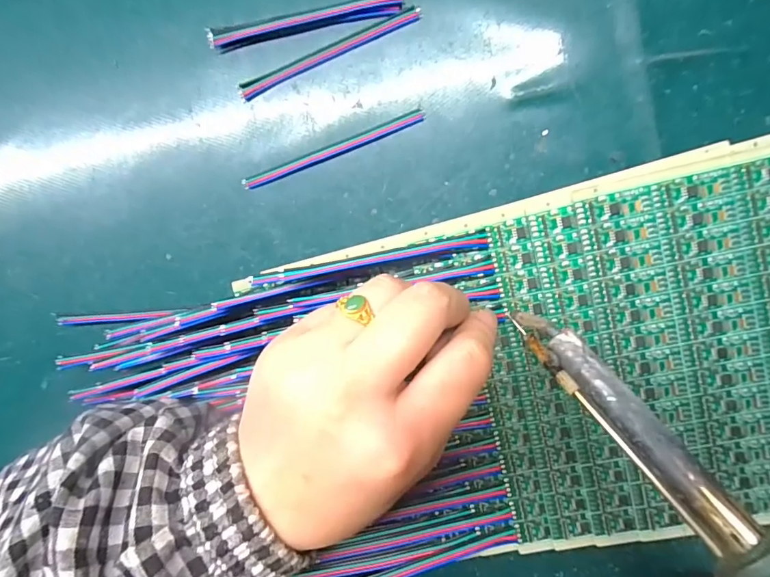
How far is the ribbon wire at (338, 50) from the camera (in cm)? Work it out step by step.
Endpoints: (240, 95), (420, 9)
True size ~ 10.0 cm
Size in the image = sqrt((420 - 240)**2 + (95 - 9)**2) = 199 px
Focal length ~ 440 px
Distance = focal length * true size / size in the image = 440 * 10.0 / 199 = 22.1 cm
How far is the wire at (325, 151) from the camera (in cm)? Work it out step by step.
Endpoints: (245, 186), (424, 114)
True size ~ 9.9 cm
Size in the image = sqrt((424 - 245)**2 + (186 - 114)**2) = 193 px
Distance = focal length * true size / size in the image = 440 * 9.9 / 193 = 22.6 cm
